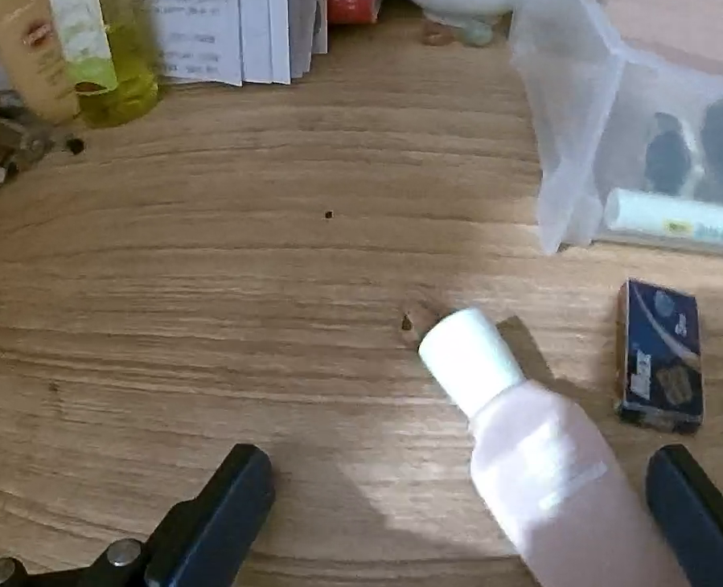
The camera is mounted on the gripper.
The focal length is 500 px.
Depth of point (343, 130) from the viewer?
roughly 20.6 cm
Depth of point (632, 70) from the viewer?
roughly 9.9 cm
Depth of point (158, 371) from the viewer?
roughly 14.3 cm
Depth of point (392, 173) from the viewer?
roughly 18.8 cm
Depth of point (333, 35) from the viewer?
roughly 26.7 cm
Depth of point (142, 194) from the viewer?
roughly 19.2 cm
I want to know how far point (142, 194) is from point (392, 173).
roughly 10.5 cm
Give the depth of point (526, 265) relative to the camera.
roughly 15.8 cm
